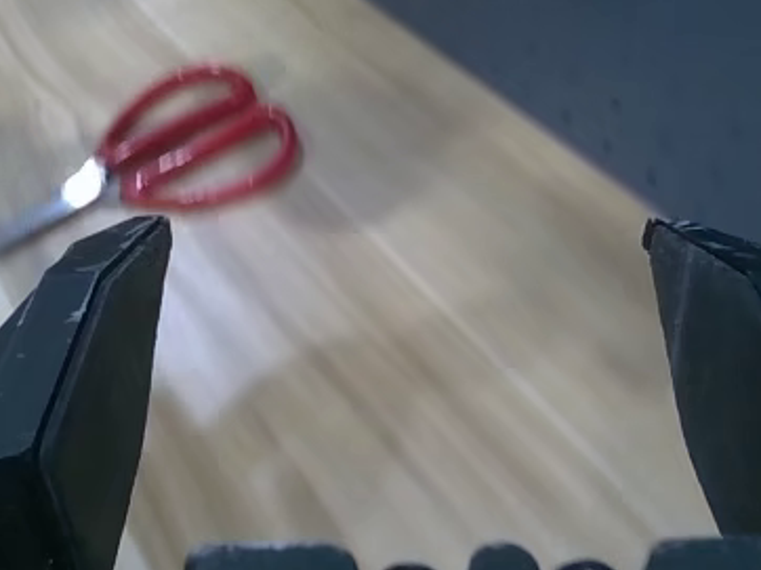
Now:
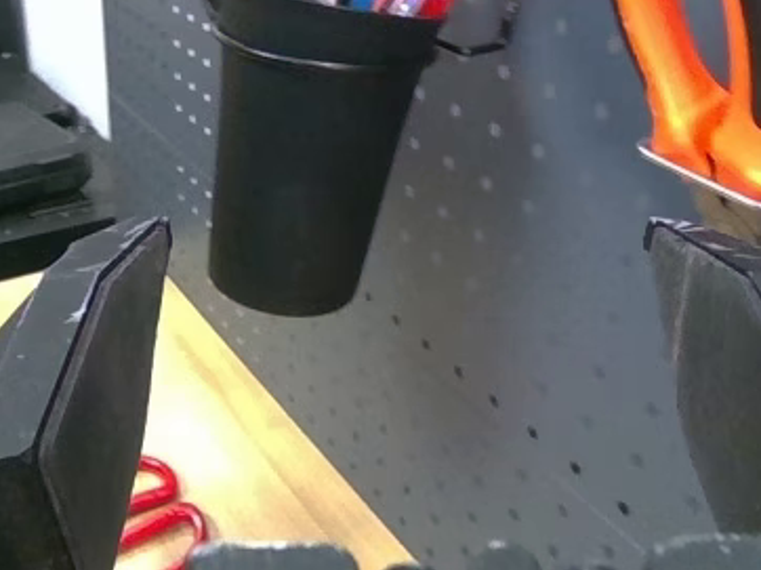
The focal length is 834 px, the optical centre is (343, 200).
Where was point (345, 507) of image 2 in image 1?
[452, 90]
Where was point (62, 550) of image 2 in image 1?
on the gripper
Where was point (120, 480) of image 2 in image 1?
on the gripper
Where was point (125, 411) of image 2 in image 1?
on the gripper
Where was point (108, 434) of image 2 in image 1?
on the gripper
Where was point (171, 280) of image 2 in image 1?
out of view
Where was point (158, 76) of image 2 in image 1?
out of view
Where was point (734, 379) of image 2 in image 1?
on the gripper
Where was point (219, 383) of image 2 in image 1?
out of view
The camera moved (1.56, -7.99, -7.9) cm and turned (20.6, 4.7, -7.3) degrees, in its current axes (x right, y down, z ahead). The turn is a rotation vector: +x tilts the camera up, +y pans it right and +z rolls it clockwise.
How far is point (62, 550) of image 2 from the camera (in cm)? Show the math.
Same point in image 1: it moves with the camera, so can't triangulate
Depth by eye: about 8.5 cm
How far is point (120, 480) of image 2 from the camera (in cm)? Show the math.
Same point in image 1: it moves with the camera, so can't triangulate
Depth by eye: about 10.1 cm
